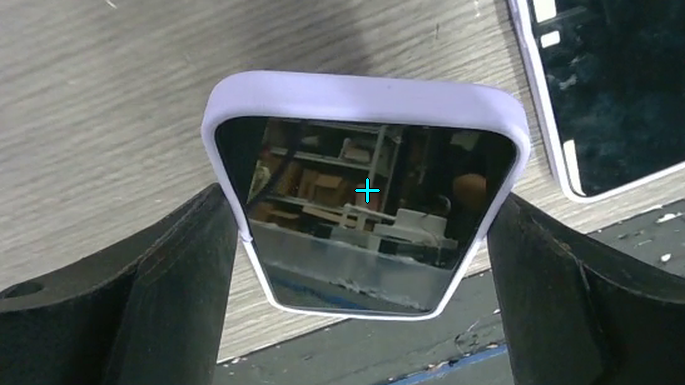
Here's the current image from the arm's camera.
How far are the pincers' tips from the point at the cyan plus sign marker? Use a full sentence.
The distance separating the point at the cyan plus sign marker from the fingertips is 2.1 centimetres.
